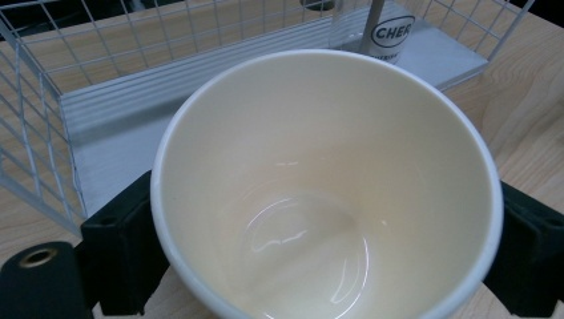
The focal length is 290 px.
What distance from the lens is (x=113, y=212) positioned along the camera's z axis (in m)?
0.065

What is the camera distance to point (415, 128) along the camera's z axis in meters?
0.092

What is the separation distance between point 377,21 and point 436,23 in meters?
0.198

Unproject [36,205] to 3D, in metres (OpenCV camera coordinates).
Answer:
(-0.117, 0.022, 0.136)

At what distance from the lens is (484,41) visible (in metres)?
0.355

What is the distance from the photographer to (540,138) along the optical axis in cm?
26.4

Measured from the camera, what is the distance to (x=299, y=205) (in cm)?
14.1

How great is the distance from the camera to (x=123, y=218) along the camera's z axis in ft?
0.206

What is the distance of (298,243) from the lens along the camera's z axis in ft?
0.419

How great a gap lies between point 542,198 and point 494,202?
225 mm

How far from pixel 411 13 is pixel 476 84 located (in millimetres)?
137

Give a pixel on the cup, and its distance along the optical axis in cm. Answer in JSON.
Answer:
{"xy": [326, 186], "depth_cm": 13.9}

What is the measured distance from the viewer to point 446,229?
8.0 centimetres

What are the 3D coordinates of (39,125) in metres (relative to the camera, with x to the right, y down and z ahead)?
(-0.211, -0.030, 0.248)

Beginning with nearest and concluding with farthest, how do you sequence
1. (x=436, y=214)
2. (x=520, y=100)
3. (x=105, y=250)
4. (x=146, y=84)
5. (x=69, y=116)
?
(x=105, y=250), (x=436, y=214), (x=69, y=116), (x=146, y=84), (x=520, y=100)

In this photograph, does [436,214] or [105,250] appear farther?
[436,214]

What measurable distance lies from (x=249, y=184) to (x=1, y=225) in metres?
0.195

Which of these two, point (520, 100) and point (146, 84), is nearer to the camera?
point (146, 84)
